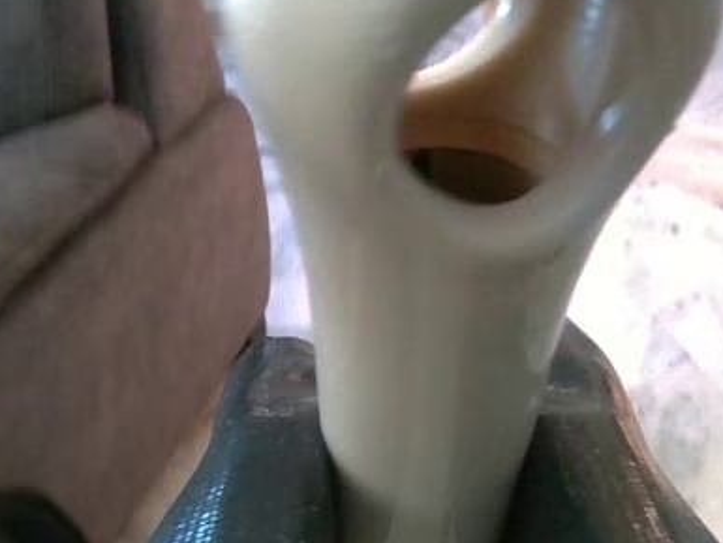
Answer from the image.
Where along the depth axis is the spot at pixel (667, 333), counting from the camera? Answer: 48.7 inches
Where along the depth axis is the spot at pixel (459, 495), counting from the camera? Answer: 2.8 inches
Where along the depth axis is the spot at pixel (329, 79), counting from the camera? Answer: 2.5 inches
Where along the depth axis is the spot at pixel (301, 423), counting from the camera? Answer: 2.9 inches
